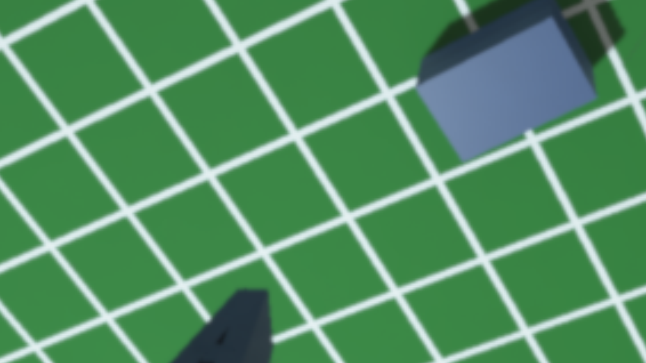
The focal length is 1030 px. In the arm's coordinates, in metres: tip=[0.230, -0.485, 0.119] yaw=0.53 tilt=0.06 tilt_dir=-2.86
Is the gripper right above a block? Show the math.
Block: pixel (505, 78)
Going straight down, the gripper lands at: (524, 35)
Gap right in the picture: about -0.004 m
Gap up in the picture: about -0.011 m
Picture right, in the arm's axes = (cos(yaw), sin(yaw)) = (cos(0.53), sin(0.53)) = (0.863, 0.506)
Picture up, in the arm's axes = (-sin(yaw), cos(yaw)) = (-0.506, 0.863)
Move = gap right * picture right + gap up * picture up = -0.004 * (0.863, 0.506) + (-0.011) * (-0.506, 0.863) = (0.002, -0.012) m
Goal = tip + move = (0.230, -0.485) + (0.002, -0.012) = (0.232, -0.497) m
Distance to move = sqrt(0.002^2 + (-0.012)^2) = 0.012 m
Lined up (within 0.02 m)? 0.012 < 0.02, so yes
